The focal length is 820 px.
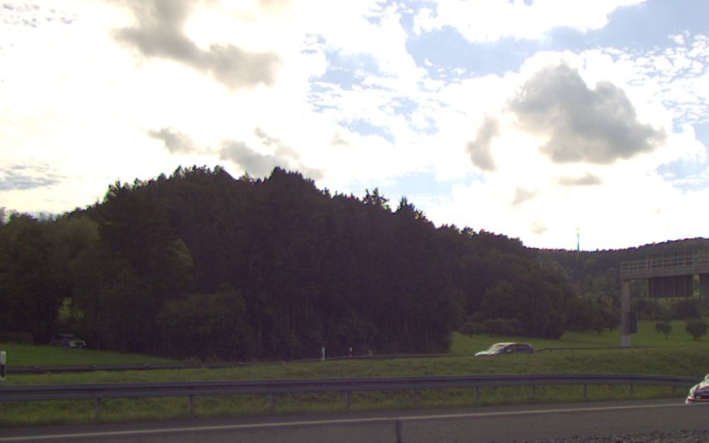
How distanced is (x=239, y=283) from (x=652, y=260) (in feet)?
127

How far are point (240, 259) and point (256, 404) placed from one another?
58133 mm

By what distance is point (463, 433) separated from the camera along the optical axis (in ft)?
20.1

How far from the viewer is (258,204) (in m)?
77.3

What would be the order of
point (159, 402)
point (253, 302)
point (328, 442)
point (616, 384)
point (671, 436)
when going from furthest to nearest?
1. point (253, 302)
2. point (616, 384)
3. point (159, 402)
4. point (671, 436)
5. point (328, 442)

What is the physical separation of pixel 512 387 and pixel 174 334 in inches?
2175

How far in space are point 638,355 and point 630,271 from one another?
151ft

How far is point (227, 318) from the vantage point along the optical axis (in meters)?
72.7

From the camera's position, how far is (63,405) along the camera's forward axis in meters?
19.6

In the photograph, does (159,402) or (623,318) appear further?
(623,318)

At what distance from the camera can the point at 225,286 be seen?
7876cm

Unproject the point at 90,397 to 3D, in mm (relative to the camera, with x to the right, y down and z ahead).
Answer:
(-6602, 4232, 20369)

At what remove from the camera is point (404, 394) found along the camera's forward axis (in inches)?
824

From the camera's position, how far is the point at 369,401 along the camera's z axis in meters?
19.9

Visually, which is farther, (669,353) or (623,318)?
(623,318)

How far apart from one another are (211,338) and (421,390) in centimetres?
5155

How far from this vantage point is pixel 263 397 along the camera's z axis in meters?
18.8

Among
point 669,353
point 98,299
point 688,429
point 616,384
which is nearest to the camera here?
point 688,429

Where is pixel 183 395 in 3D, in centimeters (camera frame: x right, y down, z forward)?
(-447, 437, 2118)

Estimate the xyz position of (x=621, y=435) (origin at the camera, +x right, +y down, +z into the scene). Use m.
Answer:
(2.07, 1.59, 6.21)

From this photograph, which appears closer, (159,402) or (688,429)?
(688,429)

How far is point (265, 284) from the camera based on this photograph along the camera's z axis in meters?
75.7

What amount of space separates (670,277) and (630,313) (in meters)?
5.22
